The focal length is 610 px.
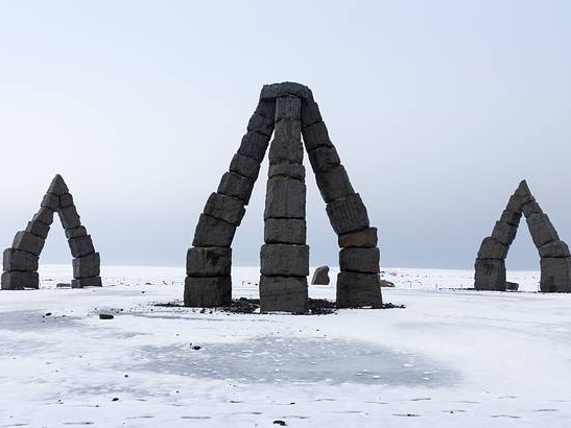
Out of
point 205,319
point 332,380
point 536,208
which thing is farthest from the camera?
point 536,208

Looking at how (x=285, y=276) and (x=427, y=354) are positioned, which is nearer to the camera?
(x=427, y=354)

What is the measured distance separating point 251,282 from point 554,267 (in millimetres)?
15280

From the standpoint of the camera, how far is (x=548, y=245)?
24.6m

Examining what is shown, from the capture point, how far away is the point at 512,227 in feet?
84.9

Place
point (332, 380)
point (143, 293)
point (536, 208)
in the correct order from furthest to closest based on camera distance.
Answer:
point (536, 208) → point (143, 293) → point (332, 380)

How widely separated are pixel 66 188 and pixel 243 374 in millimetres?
21939

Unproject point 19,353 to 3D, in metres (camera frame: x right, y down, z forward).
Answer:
(-3.52, 1.84, 8.15)

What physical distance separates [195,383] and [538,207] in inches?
870

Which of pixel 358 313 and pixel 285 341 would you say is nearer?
pixel 285 341

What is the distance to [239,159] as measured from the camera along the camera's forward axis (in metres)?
15.9

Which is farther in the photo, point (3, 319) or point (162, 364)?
point (3, 319)

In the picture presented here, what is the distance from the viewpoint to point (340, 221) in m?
15.7

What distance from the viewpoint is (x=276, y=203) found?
1386 cm

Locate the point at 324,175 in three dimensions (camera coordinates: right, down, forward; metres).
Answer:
(1.01, -0.99, 16.00)

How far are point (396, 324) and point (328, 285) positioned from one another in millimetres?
17691

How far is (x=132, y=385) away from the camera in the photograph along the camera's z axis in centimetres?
622

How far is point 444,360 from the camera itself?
309 inches

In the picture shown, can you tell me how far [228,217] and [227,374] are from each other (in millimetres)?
9092

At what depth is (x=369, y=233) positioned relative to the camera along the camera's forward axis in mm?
15573

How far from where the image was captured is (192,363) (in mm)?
7417

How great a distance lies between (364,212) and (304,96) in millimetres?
3311

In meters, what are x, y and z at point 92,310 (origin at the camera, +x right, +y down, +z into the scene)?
(-4.31, 2.15, 13.72)
